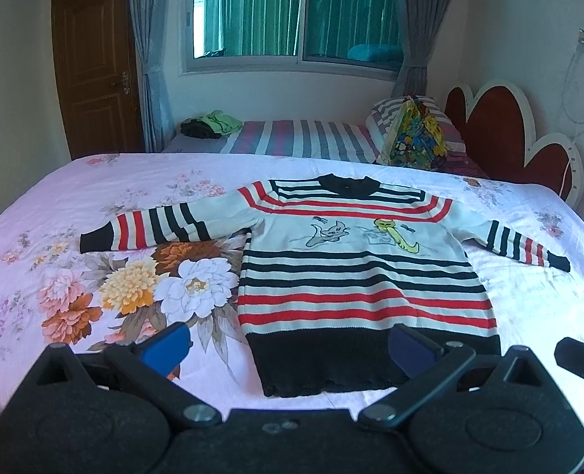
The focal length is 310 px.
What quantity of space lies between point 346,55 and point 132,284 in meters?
2.14

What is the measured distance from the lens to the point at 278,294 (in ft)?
1.46

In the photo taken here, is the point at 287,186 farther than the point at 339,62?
No

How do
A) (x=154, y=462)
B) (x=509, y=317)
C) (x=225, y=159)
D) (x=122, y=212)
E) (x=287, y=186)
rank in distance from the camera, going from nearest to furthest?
(x=154, y=462) → (x=509, y=317) → (x=122, y=212) → (x=287, y=186) → (x=225, y=159)

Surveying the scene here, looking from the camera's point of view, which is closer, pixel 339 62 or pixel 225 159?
pixel 225 159

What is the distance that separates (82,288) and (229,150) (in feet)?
4.24

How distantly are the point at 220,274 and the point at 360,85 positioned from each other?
1.98 m

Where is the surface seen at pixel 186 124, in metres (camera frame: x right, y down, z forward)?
(-0.654, -0.705, 1.725)

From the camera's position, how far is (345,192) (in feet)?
2.33

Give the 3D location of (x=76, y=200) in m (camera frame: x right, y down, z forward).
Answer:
(-0.542, -0.098, 0.628)

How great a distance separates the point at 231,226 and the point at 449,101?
211.6cm

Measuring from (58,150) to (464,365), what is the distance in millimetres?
2990

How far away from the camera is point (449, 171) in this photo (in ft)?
4.91

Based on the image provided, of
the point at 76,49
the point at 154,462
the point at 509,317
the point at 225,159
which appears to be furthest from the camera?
the point at 76,49

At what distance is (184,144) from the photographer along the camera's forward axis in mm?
1649

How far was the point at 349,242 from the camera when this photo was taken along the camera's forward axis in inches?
21.93

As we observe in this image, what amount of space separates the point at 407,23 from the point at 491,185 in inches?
60.47

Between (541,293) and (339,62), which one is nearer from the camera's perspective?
(541,293)

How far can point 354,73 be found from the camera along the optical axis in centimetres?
192.9

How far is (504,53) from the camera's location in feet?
4.17

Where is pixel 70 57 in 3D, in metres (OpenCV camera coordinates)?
(-1.780, -1.492, 1.652)

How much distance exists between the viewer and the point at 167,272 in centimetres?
46.8

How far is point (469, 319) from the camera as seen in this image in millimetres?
411
